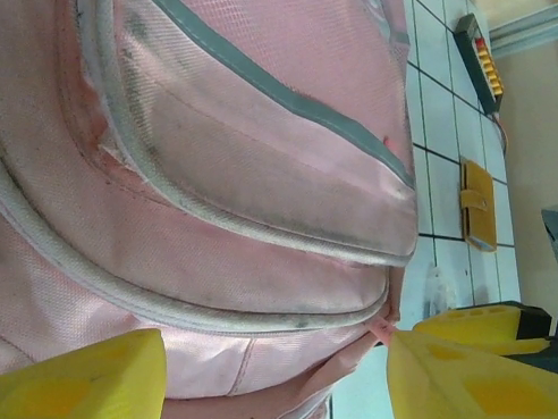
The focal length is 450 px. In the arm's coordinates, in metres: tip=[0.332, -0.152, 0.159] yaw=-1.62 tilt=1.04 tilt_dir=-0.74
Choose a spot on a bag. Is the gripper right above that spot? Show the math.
Bag: pixel (160, 140)
Where the gripper would land: (140, 340)
Gap right in the picture: about -0.008 m (measured parallel to the ground, though from here the point appears right of the landing spot)
Gap up in the picture: about 0.055 m
Picture right, in the arm's axes = (cos(yaw), sin(yaw)) = (cos(-1.62), sin(-1.62)) = (-0.049, -0.999)
Picture up, in the arm's axes = (-sin(yaw), cos(yaw)) = (0.999, -0.049)
Move = gap right * picture right + gap up * picture up = -0.008 * (-0.049, -0.999) + 0.055 * (0.999, -0.049) = (0.055, 0.005) m
Target = tip + move = (0.332, -0.152) + (0.055, 0.005) = (0.387, -0.147) m
Distance to move = sqrt(0.055^2 + 0.005^2) = 0.055 m
Lined up (within 0.02 m)? 0.055 >= 0.02, so no
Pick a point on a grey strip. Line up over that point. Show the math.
Grey strip: pixel (218, 50)
Where the gripper would land: (140, 340)
Gap right in the picture: about 0.012 m
Gap up in the picture: about 0.092 m
Picture right, in the arm's axes = (cos(yaw), sin(yaw)) = (cos(-1.62), sin(-1.62)) = (-0.049, -0.999)
Picture up, in the arm's axes = (-sin(yaw), cos(yaw)) = (0.999, -0.049)
Move = gap right * picture right + gap up * picture up = 0.012 * (-0.049, -0.999) + 0.092 * (0.999, -0.049) = (0.091, -0.016) m
Target = tip + move = (0.332, -0.152) + (0.091, -0.016) = (0.423, -0.168) m
Distance to move = sqrt(0.091^2 + (-0.016)^2) = 0.092 m
Lined up before moving (within 0.02 m)? 0.092 >= 0.02, so no
